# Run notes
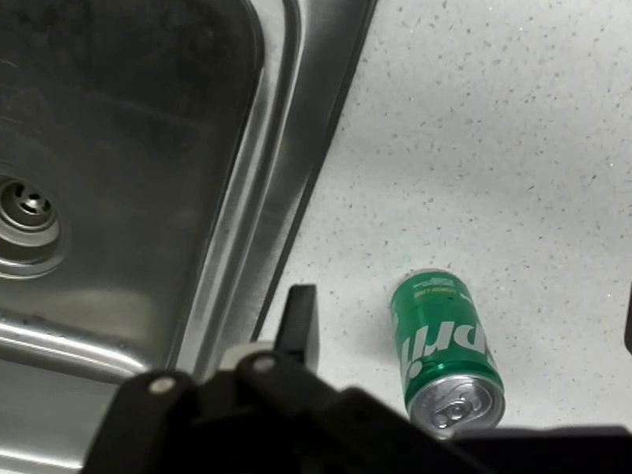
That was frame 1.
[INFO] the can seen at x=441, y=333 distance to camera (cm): 33.2
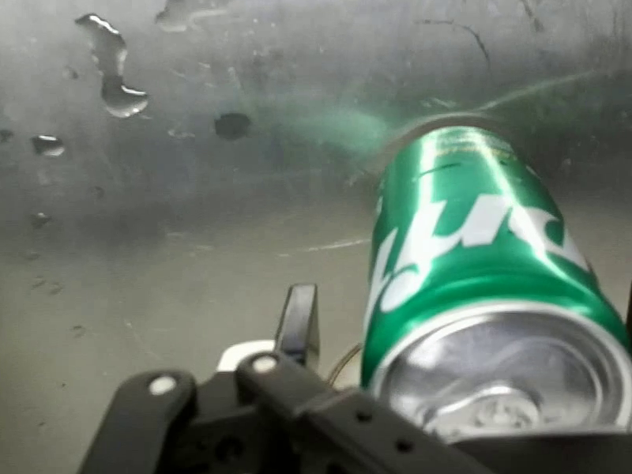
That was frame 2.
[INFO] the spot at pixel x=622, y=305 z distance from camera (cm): 21.3
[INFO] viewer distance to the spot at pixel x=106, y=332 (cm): 24.5
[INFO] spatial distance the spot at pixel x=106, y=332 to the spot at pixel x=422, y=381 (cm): 16.6
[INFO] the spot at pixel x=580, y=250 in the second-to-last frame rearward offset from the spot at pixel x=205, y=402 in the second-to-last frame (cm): 26.7
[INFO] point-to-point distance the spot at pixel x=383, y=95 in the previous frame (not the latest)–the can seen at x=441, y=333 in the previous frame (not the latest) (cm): 14.3
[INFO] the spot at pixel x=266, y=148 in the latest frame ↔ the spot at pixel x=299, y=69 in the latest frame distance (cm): 3.0
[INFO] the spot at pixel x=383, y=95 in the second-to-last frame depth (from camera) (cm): 33.4
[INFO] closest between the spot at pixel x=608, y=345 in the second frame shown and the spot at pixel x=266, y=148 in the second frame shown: spot at pixel x=608, y=345 in the second frame shown
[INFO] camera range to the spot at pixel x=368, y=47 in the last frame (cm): 18.2
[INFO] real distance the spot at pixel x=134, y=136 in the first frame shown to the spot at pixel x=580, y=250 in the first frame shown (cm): 35.6
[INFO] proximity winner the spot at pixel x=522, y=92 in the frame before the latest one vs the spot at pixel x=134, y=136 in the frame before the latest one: spot at pixel x=522, y=92 in the frame before the latest one
